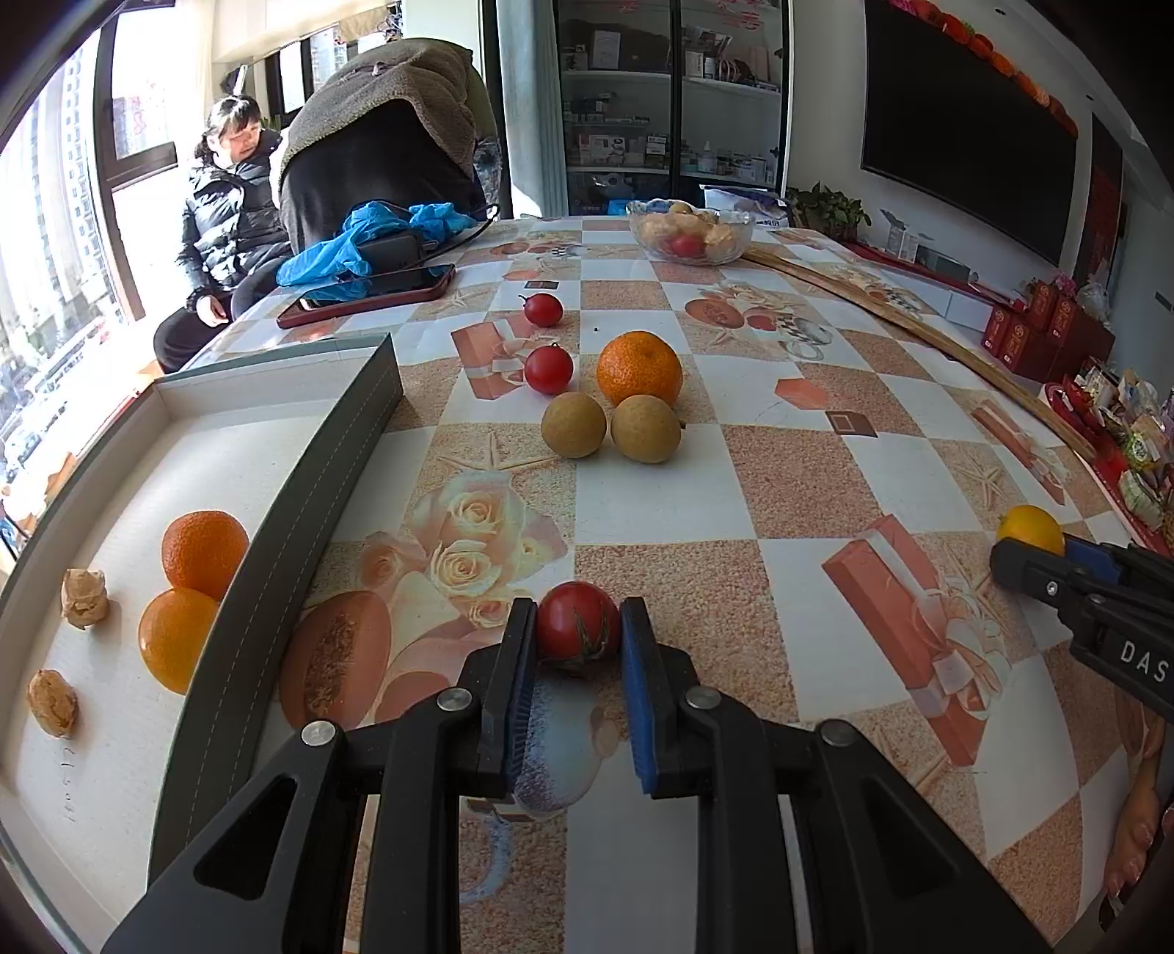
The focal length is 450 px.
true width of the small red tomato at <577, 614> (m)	0.021
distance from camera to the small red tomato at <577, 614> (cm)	10.6
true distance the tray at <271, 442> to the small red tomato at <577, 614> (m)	0.188
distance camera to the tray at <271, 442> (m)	0.192
